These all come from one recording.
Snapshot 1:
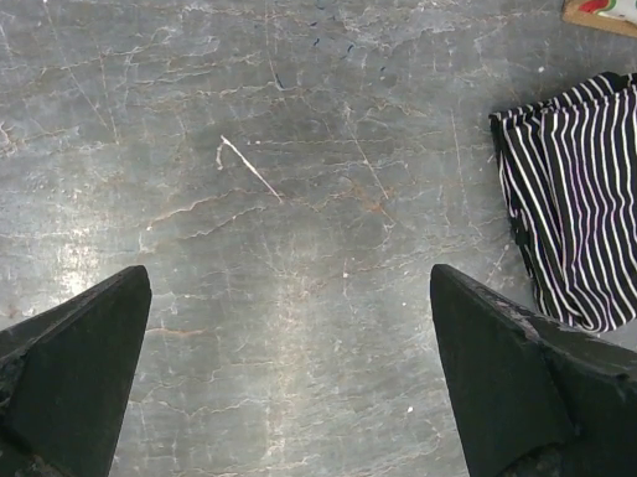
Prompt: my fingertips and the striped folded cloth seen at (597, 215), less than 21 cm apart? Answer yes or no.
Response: no

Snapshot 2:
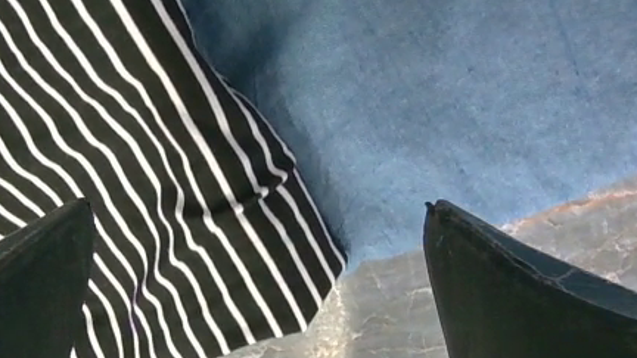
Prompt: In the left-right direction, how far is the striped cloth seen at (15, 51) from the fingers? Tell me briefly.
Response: Just about 7.8 cm to the left.

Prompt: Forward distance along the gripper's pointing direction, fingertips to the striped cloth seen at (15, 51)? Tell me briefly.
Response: About 6.1 cm.

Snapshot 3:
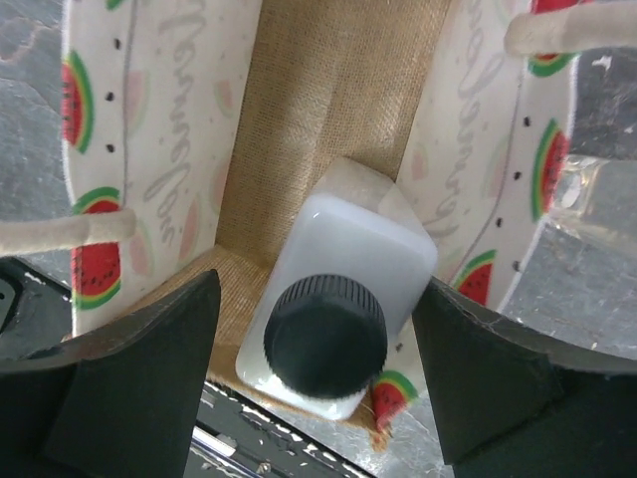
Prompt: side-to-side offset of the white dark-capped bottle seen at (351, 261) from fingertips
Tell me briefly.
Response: Something like 1.2 cm to the right.

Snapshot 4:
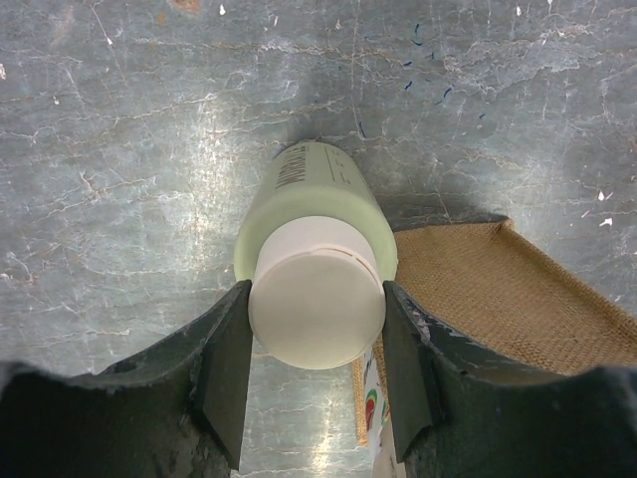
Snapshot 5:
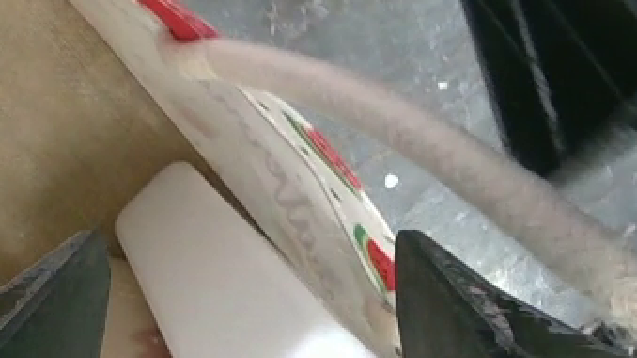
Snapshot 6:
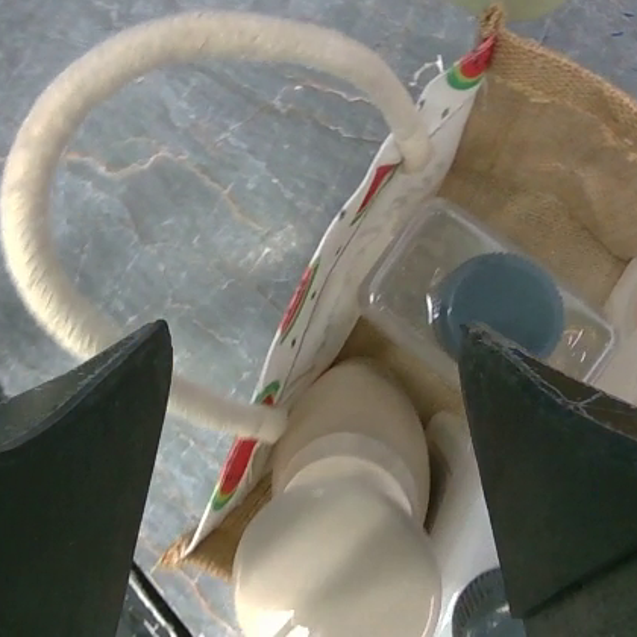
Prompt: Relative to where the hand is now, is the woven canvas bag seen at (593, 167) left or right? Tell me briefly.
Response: That's right.

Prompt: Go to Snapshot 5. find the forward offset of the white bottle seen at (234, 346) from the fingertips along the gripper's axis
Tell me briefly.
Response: Close to 0.6 cm.

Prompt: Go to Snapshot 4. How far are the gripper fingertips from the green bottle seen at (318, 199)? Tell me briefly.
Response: Looks like 3.5 cm.

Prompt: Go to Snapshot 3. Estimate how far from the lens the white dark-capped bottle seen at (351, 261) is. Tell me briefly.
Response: It's about 11.8 cm away.

